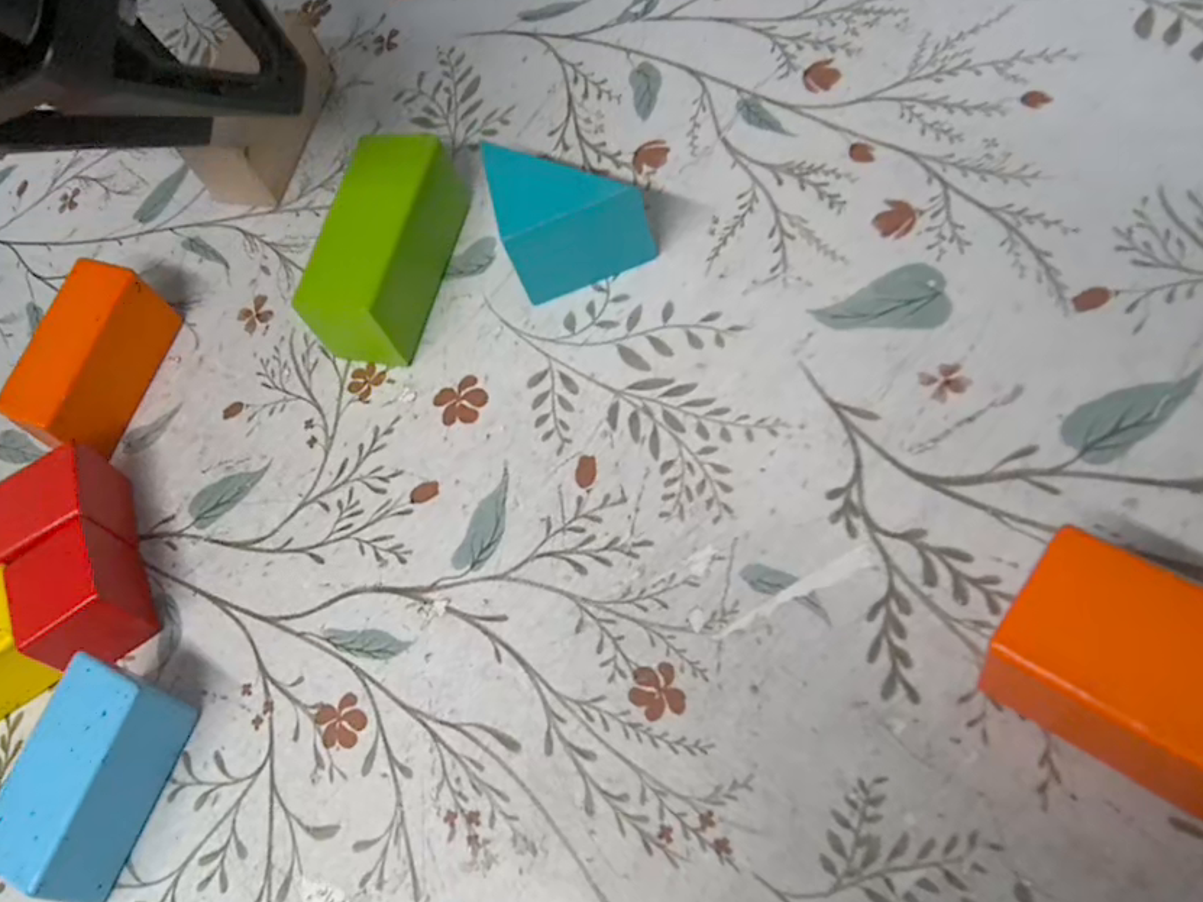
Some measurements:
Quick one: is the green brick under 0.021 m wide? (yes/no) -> no
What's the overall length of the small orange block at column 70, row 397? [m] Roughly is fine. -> 0.06 m
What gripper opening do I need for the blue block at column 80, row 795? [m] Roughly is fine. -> 0.04 m
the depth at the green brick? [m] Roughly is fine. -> 0.29 m
